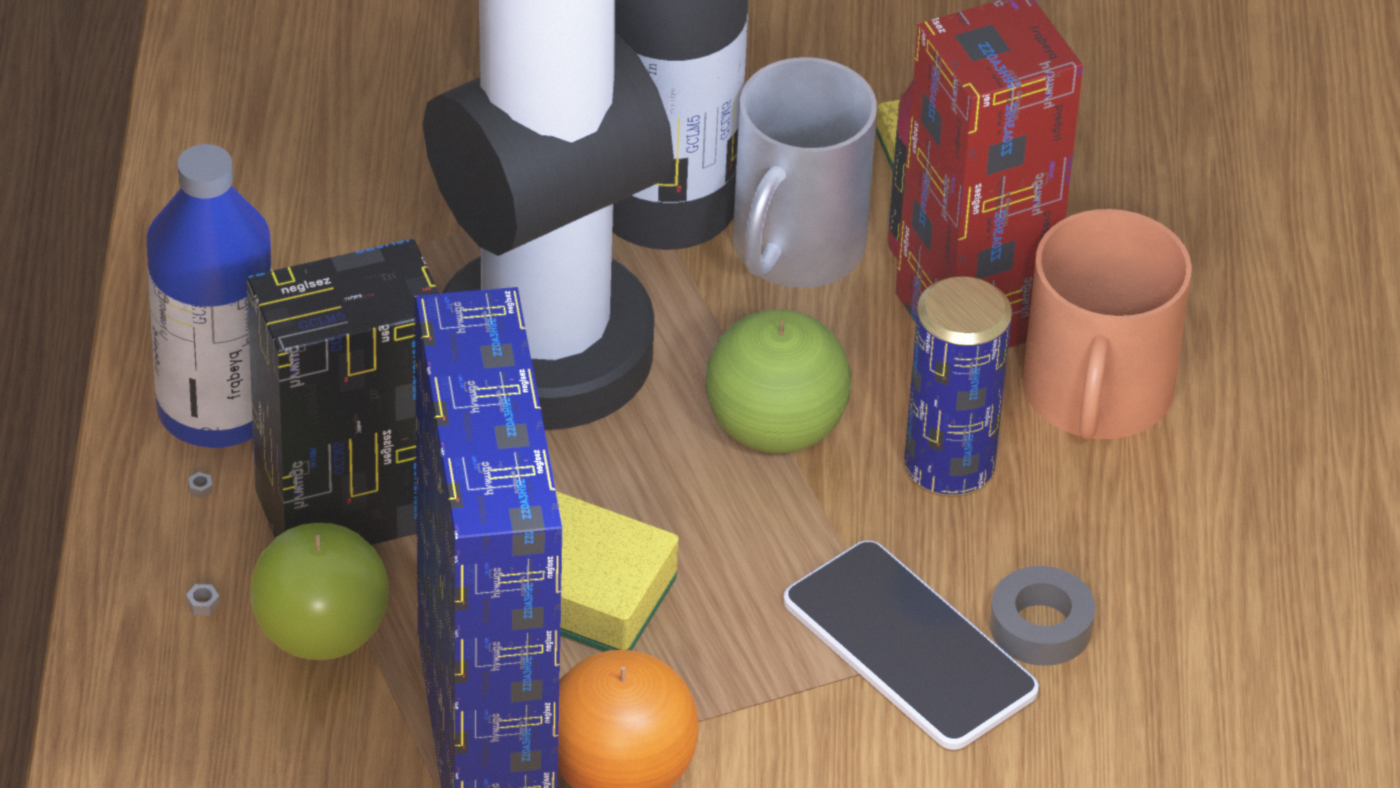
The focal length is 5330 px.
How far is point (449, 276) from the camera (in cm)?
318.3
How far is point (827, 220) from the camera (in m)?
3.15
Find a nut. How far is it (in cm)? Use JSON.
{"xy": [202, 593], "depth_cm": 300.0}
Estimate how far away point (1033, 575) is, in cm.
300.9
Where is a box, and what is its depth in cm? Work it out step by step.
Position in the image: (987, 151)
Endpoints: (906, 164), (1069, 178)
Apparent size = sqrt((1069 - 906)^2 + (178 - 164)^2) = 164 px
Actual size ≈ 9.6 cm
Distance from the camera = focal length * actual size / apparent size = 5330 * 9.6 / 164 = 312.0 cm
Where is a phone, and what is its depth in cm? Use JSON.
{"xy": [911, 644], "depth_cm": 298.4}
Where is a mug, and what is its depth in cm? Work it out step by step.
Position in the image: (804, 172)
Endpoints: (796, 287), (811, 58)
Apparent size = sqrt((811 - 796)^2 + (287 - 58)^2) = 229 px
Actual size ≈ 13.8 cm
Distance from the camera = focal length * actual size / apparent size = 5330 * 13.8 / 229 = 321.2 cm
